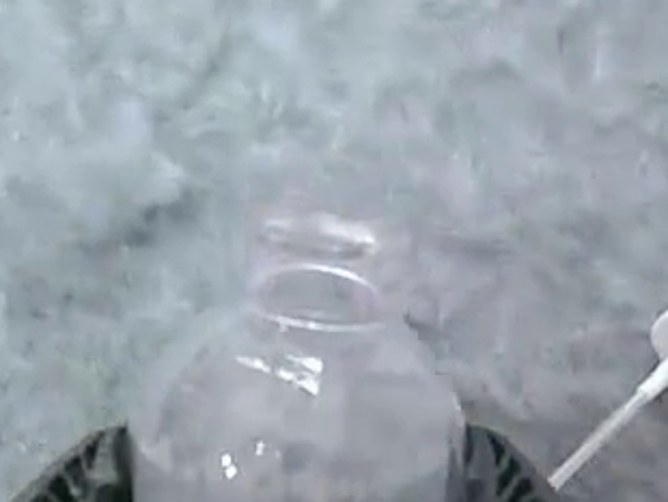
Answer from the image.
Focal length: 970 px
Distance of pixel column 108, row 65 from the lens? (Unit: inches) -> ~10.2 inches
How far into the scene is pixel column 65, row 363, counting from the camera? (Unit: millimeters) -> ~231 millimeters
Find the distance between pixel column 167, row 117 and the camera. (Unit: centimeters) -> ~25.7 centimeters
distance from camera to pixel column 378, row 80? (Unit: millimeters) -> ~270 millimeters
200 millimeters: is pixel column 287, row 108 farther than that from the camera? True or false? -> true
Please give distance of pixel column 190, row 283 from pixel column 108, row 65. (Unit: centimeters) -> ~6.4 centimeters
